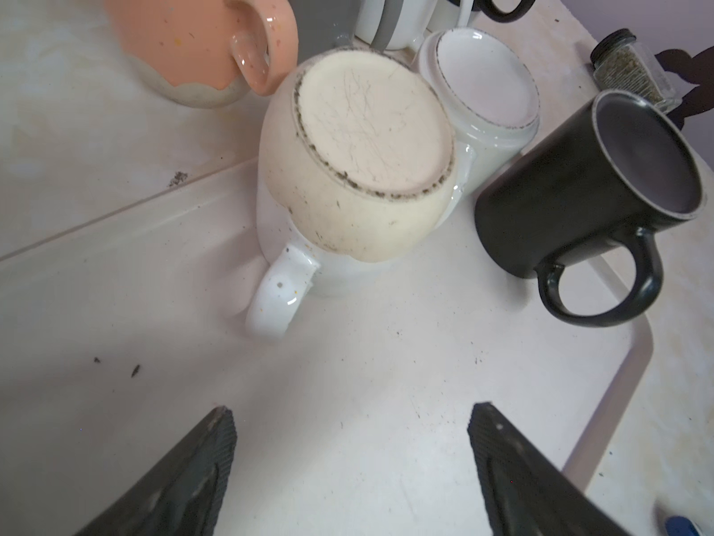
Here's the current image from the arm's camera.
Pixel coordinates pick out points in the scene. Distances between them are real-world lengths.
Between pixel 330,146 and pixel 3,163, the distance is 184 millimetres.
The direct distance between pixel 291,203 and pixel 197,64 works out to 120 millimetres.
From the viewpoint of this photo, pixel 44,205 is 152 millimetres away.
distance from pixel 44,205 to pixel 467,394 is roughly 260 millimetres
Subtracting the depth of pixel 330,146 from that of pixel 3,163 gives 49 millimetres.
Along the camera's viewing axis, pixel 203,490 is 84 millimetres out.
